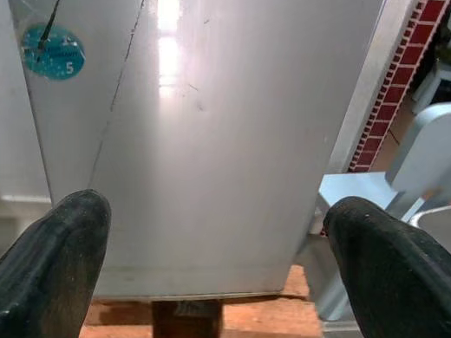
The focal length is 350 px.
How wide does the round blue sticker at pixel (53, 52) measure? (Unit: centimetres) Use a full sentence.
A gripper closing on the round blue sticker at pixel (53, 52) needs an opening of about 7.0 cm.
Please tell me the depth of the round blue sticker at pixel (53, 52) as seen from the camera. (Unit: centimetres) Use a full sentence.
The range from the camera to the round blue sticker at pixel (53, 52) is 40.8 cm.
